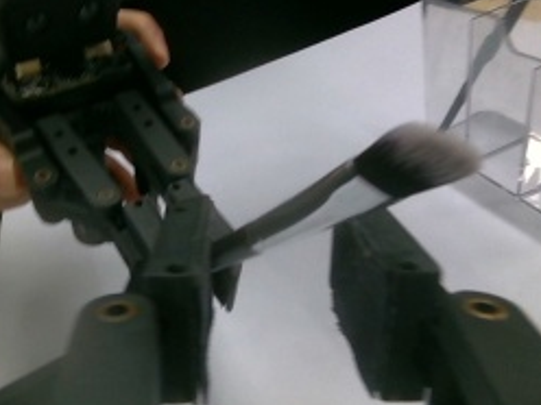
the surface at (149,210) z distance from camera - 15 cm
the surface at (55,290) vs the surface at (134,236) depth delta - 15 cm
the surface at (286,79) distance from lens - 47 cm
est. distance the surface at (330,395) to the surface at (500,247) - 12 cm
